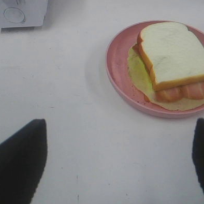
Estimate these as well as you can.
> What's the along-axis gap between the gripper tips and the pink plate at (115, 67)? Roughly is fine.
Close to 32 cm.
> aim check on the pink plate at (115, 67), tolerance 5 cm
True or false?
False.
